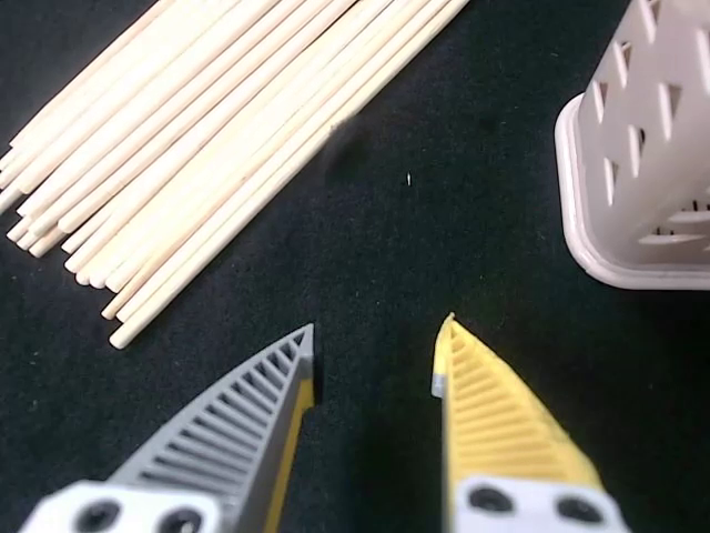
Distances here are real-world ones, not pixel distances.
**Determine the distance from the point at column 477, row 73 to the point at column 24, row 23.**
About 19.5 centimeters.

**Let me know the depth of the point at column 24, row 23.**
About 21.9 centimeters.

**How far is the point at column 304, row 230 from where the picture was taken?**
About 17.4 centimeters.

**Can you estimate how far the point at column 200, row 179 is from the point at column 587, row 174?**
About 13.0 centimeters.

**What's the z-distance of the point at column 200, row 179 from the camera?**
About 18.2 centimeters.

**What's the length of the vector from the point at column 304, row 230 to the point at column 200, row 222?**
About 3.7 centimeters.

